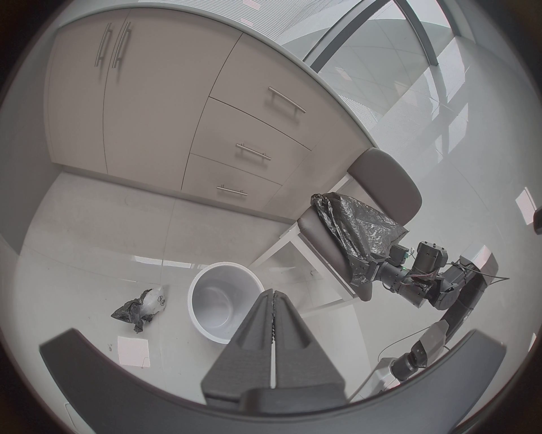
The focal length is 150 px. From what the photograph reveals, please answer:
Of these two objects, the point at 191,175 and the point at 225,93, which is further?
the point at 191,175

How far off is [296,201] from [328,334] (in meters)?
0.86

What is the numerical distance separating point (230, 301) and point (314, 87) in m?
0.88

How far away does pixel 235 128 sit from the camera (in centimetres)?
45.9

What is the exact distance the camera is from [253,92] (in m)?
0.37

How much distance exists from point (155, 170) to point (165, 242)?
314mm

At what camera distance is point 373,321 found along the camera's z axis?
79.5 centimetres

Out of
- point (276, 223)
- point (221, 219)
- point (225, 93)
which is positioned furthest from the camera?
point (276, 223)

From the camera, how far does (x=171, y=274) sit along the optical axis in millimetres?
501

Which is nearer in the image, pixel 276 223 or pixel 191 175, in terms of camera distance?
pixel 191 175

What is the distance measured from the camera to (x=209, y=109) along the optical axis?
0.38 m

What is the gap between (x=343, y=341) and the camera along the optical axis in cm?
72.4

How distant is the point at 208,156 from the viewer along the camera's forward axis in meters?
0.52

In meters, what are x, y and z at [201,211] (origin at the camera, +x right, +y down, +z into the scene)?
(-0.389, -0.033, 0.766)

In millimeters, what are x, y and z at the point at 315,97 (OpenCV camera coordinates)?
(153, -415, 406)

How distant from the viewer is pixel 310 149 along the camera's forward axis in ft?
1.92

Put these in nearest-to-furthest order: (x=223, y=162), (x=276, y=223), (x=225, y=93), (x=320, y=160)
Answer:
(x=225, y=93) → (x=223, y=162) → (x=320, y=160) → (x=276, y=223)

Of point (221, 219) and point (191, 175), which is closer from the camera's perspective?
point (191, 175)

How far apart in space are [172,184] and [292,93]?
2.010 feet

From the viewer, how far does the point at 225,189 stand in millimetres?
649

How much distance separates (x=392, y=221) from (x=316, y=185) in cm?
42.5

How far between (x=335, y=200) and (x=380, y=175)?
0.961 ft

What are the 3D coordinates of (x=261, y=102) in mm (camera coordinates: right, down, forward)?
(-32, -376, 401)
